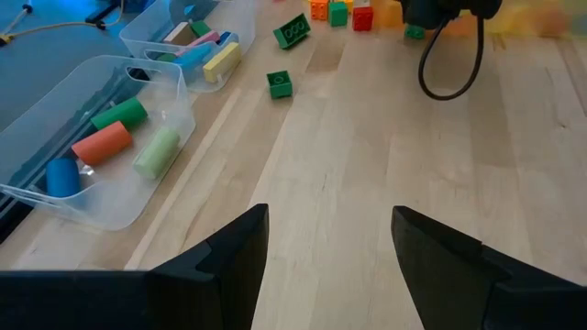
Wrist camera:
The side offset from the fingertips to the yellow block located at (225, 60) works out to twelve centimetres left.
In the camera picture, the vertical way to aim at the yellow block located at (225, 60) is up.
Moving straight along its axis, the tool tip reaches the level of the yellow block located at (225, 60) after thirty-eight centimetres.
